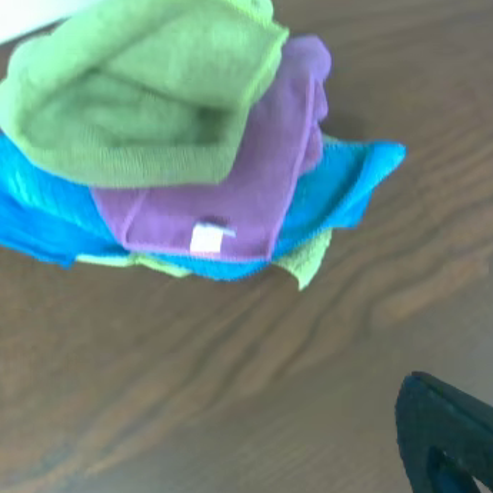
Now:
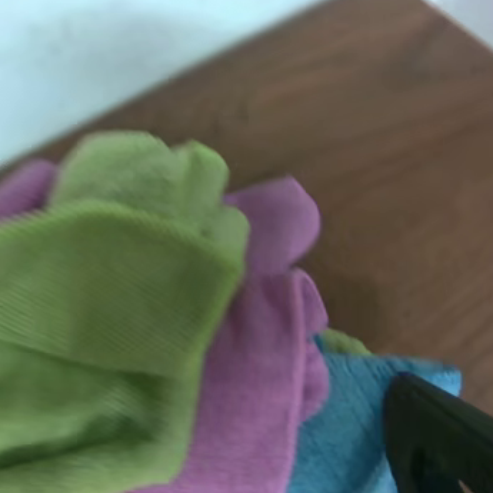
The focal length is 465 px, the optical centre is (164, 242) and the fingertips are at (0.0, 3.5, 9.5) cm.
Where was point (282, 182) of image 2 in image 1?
[307, 38]
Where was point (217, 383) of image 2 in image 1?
[253, 136]
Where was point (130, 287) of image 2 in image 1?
[218, 49]
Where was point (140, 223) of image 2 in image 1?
[231, 3]
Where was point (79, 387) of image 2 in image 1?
[174, 114]
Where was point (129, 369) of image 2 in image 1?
[207, 103]
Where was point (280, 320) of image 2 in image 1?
[298, 105]
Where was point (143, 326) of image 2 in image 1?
[223, 72]
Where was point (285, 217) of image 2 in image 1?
[307, 57]
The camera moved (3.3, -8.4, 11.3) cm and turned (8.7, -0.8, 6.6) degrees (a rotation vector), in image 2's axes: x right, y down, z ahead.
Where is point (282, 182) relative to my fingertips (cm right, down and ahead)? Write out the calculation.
In image 1: (307, 38)
Lens distortion: small
Corrected for the turn = (307, 38) rotated by (-8.7, 0.8, -6.6) degrees = (287, 102)
Disparity in y = 102 - 182 = -80 px
Pixels from centre = 102 - 242 = -140 px
Depth = (focal length × move down - pixels from centre × move ahead) / disparity = (465 × (-8.4) - (-140) × 11.3) / (-80) = (-3906 - (-1582)) / (-80) = -2324 / (-80) = 29.1 cm
Right of the camera = (x - centre x) × depth / focal length = (282 - 164) × 29.1 / 465 = 7.4 cm
Down from the camera = (y - centre y) × depth / focal length = (182 - 242) × 29.1 / 465 = -3.8 cm
Offset = (right, down, depth) - fingertips = (7.4, -3.8, 29.1) - (0.0, 3.5, 9.5) = (7.4, -7.3, 19.6) cm
Between the fingers? no
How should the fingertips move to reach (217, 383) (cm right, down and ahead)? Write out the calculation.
In image 1: (253, 136)
Lens distortion: small
Corrected for the turn = (253, 136) rotated by (-8.7, 0.8, -6.6) degrees = (249, 198)
Disparity in y = 198 - 383 = -185 px
Pixels from centre = 198 - 242 = -44 px
Depth = (focal length × move down - pixels from centre × move ahead) / disparity = (465 × (-8.4) - (-44) × 11.3) / (-185) = (-3906 - (-497.2)) / (-185) = -3408.8 / (-185) = 18.4 cm
Right of the camera = (x - centre x) × depth / focal length = (217 - 164) × 18.4 / 465 = 2.1 cm
Down from the camera = (y - centre y) × depth / focal length = (383 - 242) × 18.4 / 465 = 5.6 cm
Offset = (right, down, depth) - fingertips = (2.1, 5.6, 18.4) - (0.0, 3.5, 9.5) = (2.1, 2.1, 8.9) cm
Between the fingers? no
